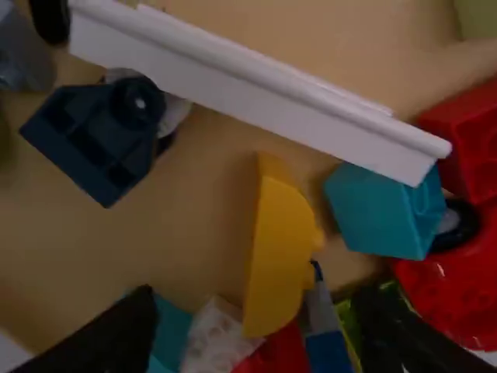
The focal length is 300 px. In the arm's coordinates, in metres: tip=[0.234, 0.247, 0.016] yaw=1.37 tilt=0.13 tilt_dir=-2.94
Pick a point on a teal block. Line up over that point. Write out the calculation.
Teal block: at (377, 208)
Going straight down, the gripper lands at: (258, 278)
Error right in the picture ≈ 0.041 m
Error up in the picture ≈ 0.023 m
Picture right, in the arm's axes = (cos(yaw), sin(yaw)) = (cos(1.37), sin(1.37)) = (0.199, 0.980)
Picture up, in the arm's axes = (-sin(yaw), cos(yaw)) = (-0.980, 0.199)
Move = error right × picture right + error up × picture up = 0.041 × (0.199, 0.980) + 0.023 × (-0.980, 0.199) = (-0.014, 0.045) m
Target = tip + move = (0.234, 0.247) + (-0.014, 0.045) = (0.220, 0.292) m
Length of the move = √((-0.014)² + 0.045²) = 0.047 m
Lined up already (within 0.02 m)? 0.047 ≥ 0.02, so no
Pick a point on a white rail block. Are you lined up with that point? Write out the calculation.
White rail block: at (248, 87)
Going straight down, the gripper lands at: (258, 278)
Error right in the picture ≈ -0.002 m
Error up in the picture ≈ 0.063 m
Picture right, in the arm's axes = (cos(yaw), sin(yaw)) = (cos(1.37), sin(1.37)) = (0.199, 0.980)
Picture up, in the arm's axes = (-sin(yaw), cos(yaw)) = (-0.980, 0.199)
Move = error right × picture right + error up × picture up = -0.002 × (0.199, 0.980) + 0.063 × (-0.980, 0.199) = (-0.062, 0.011) m
Target = tip + move = (0.234, 0.247) + (-0.062, 0.011) = (0.172, 0.258) m
Length of the move = √((-0.062)² + 0.011²) = 0.063 m
Lined up (within 0.02 m)? 0.063 ≥ 0.02, so no
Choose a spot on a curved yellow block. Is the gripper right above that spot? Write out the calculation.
Curved yellow block: at (279, 252)
Going straight down, the gripper lands at: (258, 278)
Error right in the picture ≈ 0.007 m
Error up in the picture ≈ 0.011 m
Picture right, in the arm's axes = (cos(yaw), sin(yaw)) = (cos(1.37), sin(1.37)) = (0.199, 0.980)
Picture up, in the arm's axes = (-sin(yaw), cos(yaw)) = (-0.980, 0.199)
Move = error right × picture right + error up × picture up = 0.007 × (0.199, 0.980) + 0.011 × (-0.980, 0.199) = (-0.009, 0.009) m
Target = tip + move = (0.234, 0.247) + (-0.009, 0.009) = (0.225, 0.256) m
Length of the move = √((-0.009)² + 0.009²) = 0.013 m
Lined up (within 0.02 m)? 0.013 < 0.02, so yes
